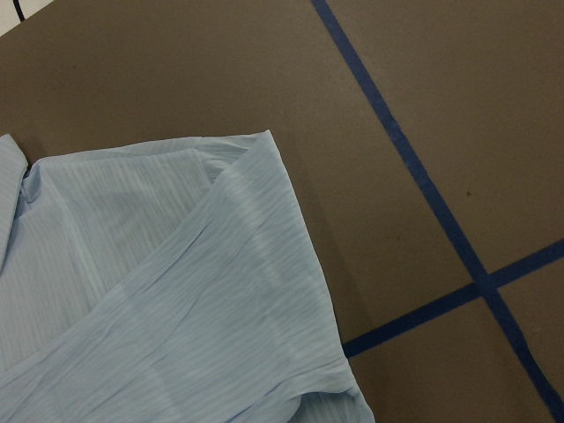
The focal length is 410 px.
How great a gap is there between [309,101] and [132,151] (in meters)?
0.152

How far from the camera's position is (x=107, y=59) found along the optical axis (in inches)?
14.34

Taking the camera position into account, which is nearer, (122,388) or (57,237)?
(122,388)

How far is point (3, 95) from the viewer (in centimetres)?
38.4

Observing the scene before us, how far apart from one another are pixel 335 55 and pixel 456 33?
3.48 inches

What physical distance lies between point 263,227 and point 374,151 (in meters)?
0.097

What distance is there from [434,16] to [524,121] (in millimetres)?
101

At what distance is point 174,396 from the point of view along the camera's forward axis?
0.293m

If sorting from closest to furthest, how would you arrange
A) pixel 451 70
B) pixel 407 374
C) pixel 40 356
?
pixel 407 374 < pixel 451 70 < pixel 40 356

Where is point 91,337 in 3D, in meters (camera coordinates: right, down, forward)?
(-0.150, 0.099, 0.318)

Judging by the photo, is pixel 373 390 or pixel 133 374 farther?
pixel 133 374

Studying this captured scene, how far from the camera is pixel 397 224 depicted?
28.1 centimetres

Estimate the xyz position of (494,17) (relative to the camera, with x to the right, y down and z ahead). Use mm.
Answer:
(152, -138, 291)

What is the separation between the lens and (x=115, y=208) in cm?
33.3

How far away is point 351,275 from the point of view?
282 millimetres

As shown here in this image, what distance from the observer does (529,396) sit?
246 mm

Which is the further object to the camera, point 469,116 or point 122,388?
point 122,388

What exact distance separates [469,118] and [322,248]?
136 mm

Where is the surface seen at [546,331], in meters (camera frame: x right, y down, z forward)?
(0.162, 0.075, 0.250)

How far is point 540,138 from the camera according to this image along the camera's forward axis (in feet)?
0.886

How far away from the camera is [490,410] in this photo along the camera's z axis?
0.819 feet

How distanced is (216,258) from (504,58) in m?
0.250

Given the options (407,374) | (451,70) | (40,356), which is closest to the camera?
(407,374)
